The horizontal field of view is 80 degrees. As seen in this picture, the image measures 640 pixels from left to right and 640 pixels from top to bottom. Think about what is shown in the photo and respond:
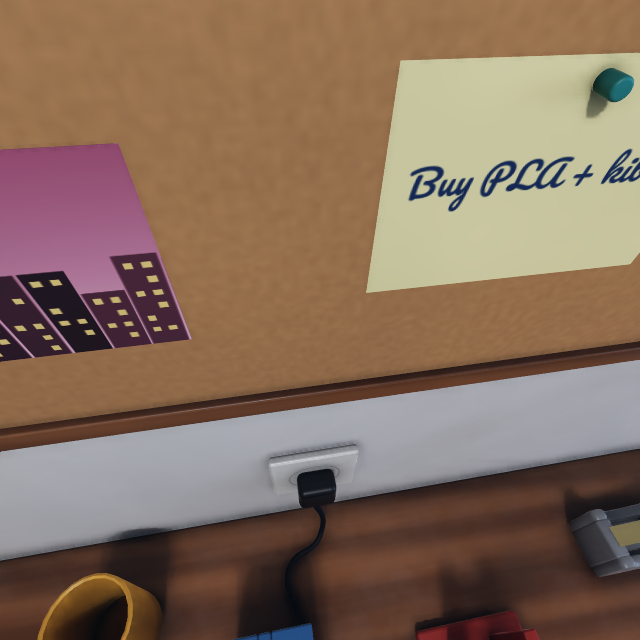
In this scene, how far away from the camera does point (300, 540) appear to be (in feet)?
1.491

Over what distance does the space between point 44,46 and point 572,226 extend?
211 mm

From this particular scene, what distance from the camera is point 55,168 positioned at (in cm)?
12.4

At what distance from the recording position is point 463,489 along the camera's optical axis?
0.496 m

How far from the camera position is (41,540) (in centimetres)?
41.2

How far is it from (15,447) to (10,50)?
0.227 m

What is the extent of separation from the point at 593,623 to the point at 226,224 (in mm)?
552

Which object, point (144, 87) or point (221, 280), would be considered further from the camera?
point (221, 280)

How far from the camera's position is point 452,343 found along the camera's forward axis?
24.1 centimetres

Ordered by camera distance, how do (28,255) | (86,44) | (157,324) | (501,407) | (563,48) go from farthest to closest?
(501,407)
(157,324)
(28,255)
(563,48)
(86,44)

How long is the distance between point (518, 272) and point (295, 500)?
37.6cm

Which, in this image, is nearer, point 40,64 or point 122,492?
point 40,64

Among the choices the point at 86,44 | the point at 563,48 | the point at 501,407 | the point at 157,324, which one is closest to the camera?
the point at 86,44

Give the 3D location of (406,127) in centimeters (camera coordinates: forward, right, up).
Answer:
(13.3, 3.0, 6.7)

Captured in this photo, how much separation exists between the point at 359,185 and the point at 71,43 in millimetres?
96

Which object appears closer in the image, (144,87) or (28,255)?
(144,87)

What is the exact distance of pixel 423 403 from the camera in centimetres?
32.0

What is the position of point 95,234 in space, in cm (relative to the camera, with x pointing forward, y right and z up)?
(14.4, -8.5, 3.2)

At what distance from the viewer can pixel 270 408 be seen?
0.251 meters

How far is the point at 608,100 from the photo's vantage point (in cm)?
12.9

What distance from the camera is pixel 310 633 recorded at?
32.1 cm

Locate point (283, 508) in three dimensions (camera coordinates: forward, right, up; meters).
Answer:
(0.472, -0.045, -0.233)

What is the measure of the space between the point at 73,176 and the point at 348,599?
471 mm
